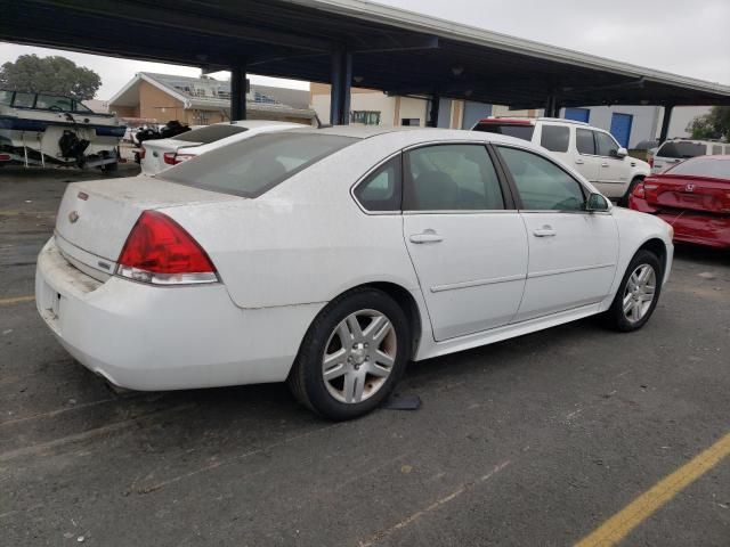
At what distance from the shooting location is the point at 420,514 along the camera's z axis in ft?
7.98

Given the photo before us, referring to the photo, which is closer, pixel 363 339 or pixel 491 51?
pixel 363 339

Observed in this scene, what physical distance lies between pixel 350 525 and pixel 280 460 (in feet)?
1.81

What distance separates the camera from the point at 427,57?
16.2 metres

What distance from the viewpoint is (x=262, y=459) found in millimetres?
2771

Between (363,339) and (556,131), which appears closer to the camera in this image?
(363,339)

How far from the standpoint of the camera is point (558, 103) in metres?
25.4

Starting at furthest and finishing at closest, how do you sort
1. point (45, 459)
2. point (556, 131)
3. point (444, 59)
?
1. point (444, 59)
2. point (556, 131)
3. point (45, 459)

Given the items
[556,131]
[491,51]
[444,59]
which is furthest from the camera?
[444,59]

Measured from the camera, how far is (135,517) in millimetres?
2322

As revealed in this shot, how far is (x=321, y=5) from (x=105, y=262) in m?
8.26

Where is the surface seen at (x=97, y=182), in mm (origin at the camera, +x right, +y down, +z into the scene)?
(-1483, -503, 3311)

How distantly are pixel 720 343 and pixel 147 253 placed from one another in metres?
4.45

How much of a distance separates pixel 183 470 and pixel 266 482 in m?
0.39

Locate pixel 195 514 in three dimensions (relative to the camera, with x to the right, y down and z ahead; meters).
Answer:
(-0.67, 0.95, 2.36)

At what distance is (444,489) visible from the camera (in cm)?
261

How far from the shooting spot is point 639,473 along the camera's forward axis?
111 inches

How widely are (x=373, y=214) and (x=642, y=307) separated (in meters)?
3.04

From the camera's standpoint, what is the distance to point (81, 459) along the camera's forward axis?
2680 mm

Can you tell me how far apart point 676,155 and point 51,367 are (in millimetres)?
17475

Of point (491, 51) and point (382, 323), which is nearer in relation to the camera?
point (382, 323)

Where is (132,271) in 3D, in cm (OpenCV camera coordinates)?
(-99, -1, 256)

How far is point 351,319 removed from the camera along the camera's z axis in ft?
9.84
